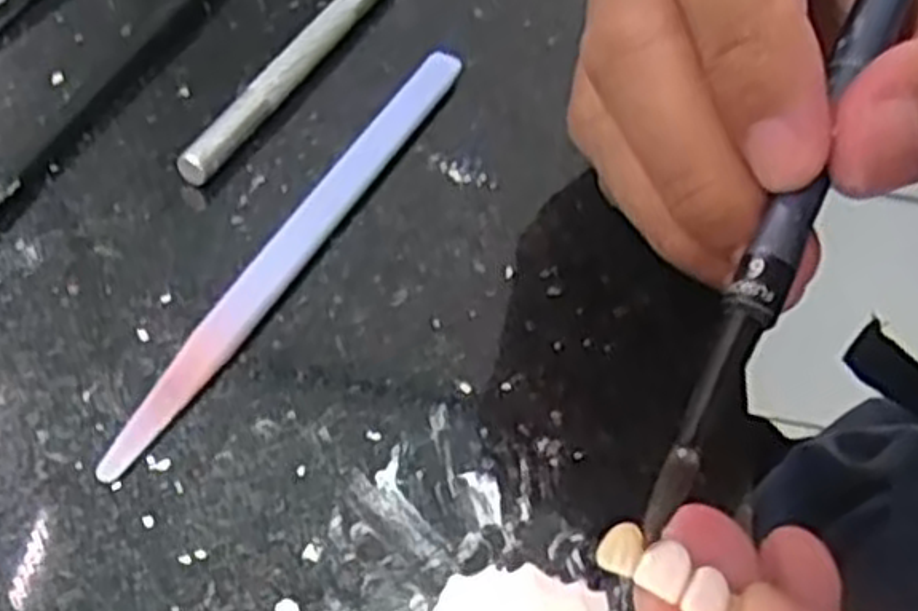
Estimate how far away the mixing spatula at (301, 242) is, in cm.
22.6
